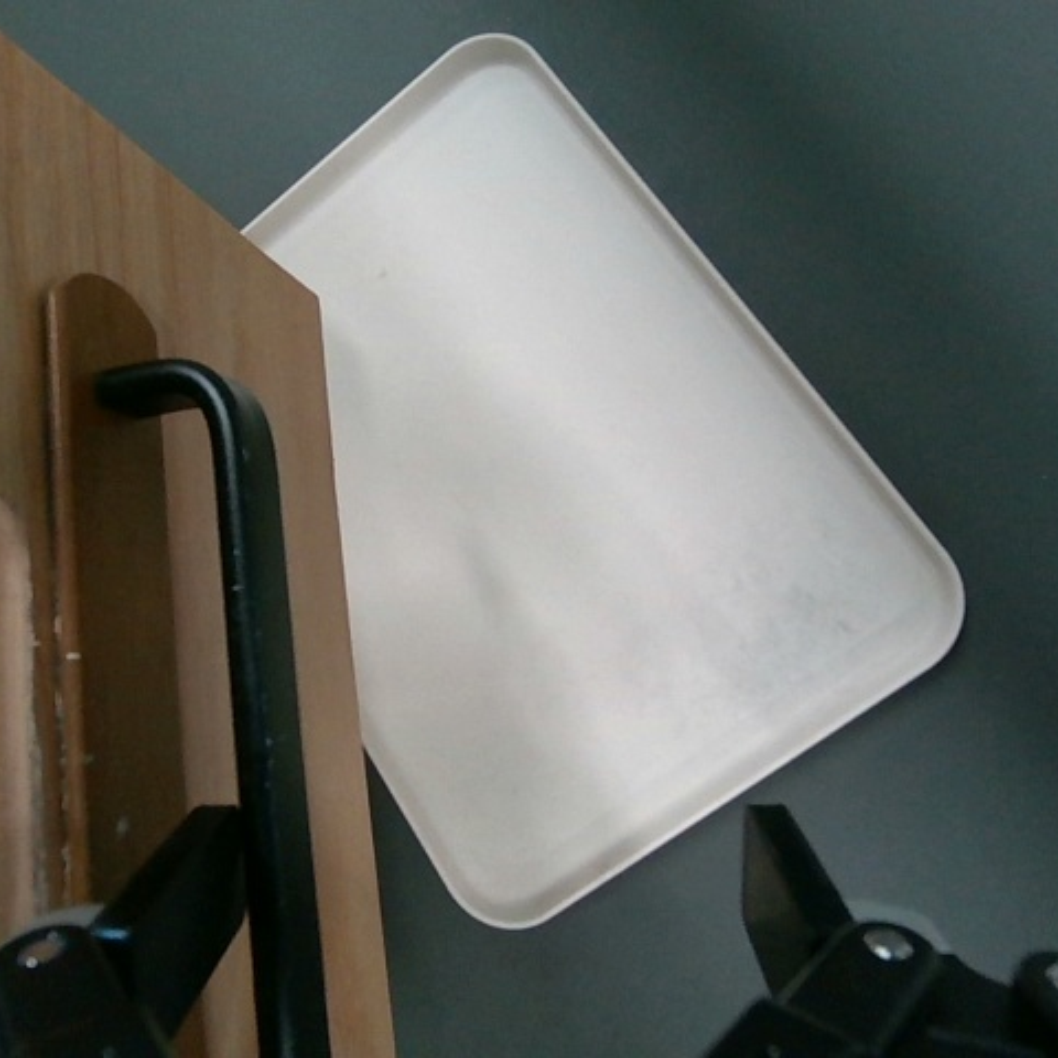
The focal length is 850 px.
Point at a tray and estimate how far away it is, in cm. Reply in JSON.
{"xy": [638, 574], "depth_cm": 39.5}
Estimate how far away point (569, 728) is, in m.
0.396
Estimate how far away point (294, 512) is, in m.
0.229
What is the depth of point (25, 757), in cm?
13.6
